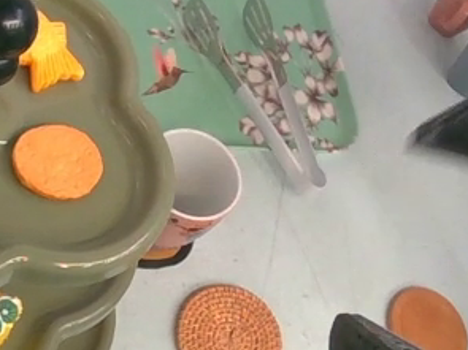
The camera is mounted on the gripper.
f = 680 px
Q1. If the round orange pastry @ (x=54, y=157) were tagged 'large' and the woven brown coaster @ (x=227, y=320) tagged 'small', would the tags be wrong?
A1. yes

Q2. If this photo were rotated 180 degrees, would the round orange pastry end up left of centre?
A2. no

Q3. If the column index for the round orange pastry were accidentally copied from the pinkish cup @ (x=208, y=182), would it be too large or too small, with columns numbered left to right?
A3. too large

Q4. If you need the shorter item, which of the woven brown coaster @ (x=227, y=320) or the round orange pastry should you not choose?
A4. the woven brown coaster

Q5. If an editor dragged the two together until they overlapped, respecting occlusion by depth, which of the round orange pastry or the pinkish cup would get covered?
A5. the pinkish cup

